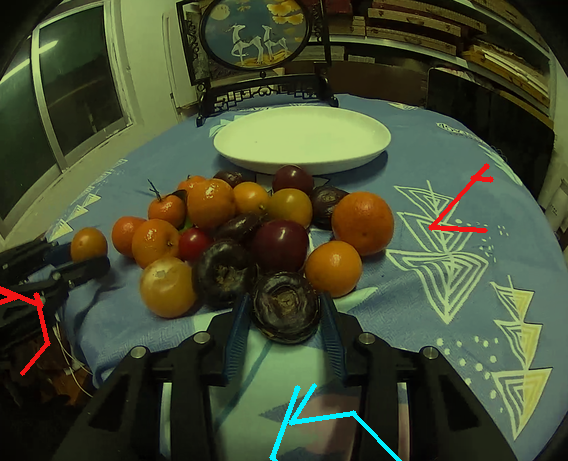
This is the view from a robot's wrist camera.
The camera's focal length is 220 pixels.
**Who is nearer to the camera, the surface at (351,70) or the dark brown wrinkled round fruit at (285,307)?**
The dark brown wrinkled round fruit at (285,307)

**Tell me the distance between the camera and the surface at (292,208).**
Roughly 17 centimeters

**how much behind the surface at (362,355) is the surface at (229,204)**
Roughly 9 centimeters

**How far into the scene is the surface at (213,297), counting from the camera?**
Roughly 12 centimeters

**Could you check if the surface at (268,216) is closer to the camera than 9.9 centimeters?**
No

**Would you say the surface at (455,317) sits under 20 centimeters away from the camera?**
Yes

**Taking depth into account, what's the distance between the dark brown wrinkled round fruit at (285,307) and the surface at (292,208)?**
Roughly 8 centimeters

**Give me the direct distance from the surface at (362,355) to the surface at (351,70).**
Roughly 139 centimeters

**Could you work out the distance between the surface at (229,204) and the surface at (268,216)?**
Roughly 4 centimeters

